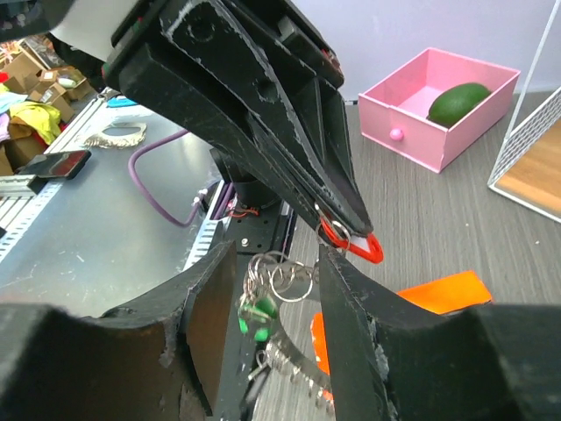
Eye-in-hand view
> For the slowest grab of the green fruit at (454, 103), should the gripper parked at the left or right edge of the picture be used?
left
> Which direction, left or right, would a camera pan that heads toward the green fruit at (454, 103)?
right
